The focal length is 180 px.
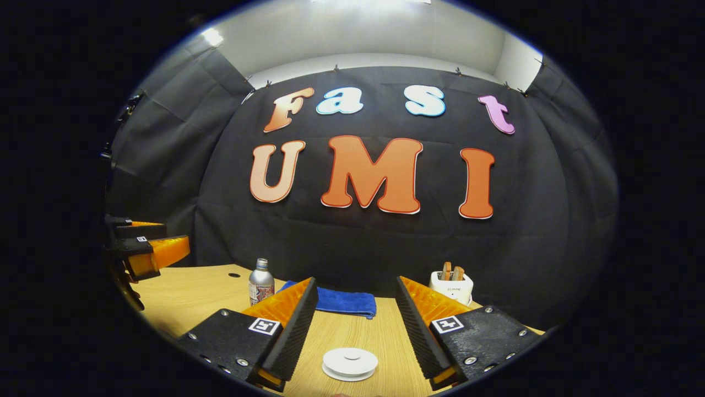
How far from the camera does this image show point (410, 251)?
58.7 cm

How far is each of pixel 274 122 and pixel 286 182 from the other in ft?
1.351

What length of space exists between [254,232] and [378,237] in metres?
0.546

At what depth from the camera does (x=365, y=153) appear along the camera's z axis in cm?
63.6

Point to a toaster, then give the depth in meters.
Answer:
(451,285), 0.361 meters

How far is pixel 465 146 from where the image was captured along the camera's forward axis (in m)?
0.550

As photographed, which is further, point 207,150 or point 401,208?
point 207,150

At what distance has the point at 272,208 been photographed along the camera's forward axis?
69.3 cm

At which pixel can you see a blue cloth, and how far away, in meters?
(341, 301), 0.524 meters

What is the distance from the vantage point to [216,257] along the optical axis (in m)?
0.652

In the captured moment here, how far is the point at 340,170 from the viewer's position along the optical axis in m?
0.652

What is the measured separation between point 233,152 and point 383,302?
111.1cm

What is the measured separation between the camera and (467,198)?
0.538 metres

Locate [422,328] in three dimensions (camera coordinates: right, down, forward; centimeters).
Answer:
(3.8, 7.7, 6.6)

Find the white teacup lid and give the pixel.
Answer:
[350, 363]

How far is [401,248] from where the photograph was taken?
1.950ft

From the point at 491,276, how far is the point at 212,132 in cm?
157.6

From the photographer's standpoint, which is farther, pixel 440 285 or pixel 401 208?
pixel 401 208

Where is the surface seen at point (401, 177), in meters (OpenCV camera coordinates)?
(0.172, -0.102, 0.601)

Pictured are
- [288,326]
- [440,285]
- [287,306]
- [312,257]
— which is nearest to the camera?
[288,326]
